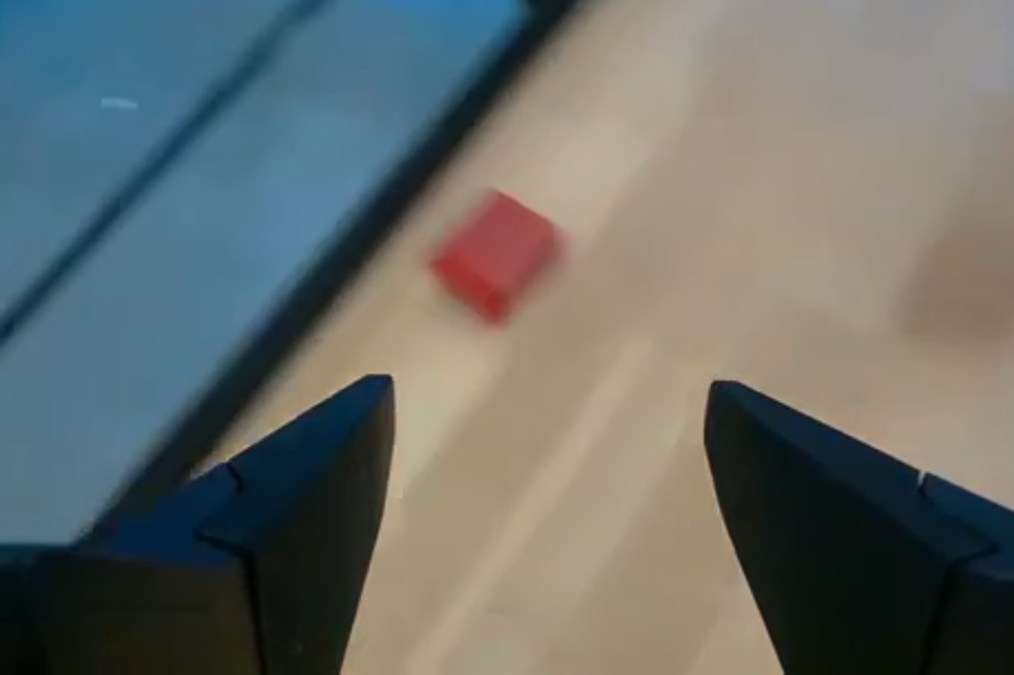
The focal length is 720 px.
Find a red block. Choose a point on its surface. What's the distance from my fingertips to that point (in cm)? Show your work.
Where the fingertips would meet: at (546, 409), depth ~ 11.0 cm
Red block: at (485, 264), depth ~ 35.9 cm
Forward = object depth - fingertip depth = 35.9 - 11.0 = 24.9 cm
Right of the fingertips ~ -0.7 cm
Down from the fingertips ~ -2.9 cm
Straight-line distance = sqrt(forward**2 + right**2 + down**2) = sqrt(24.9**2 + (-0.7)**2 + (-2.9)**2) = 25.1 cm
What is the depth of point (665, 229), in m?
0.37
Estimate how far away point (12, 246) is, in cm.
172.5
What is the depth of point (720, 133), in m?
0.39
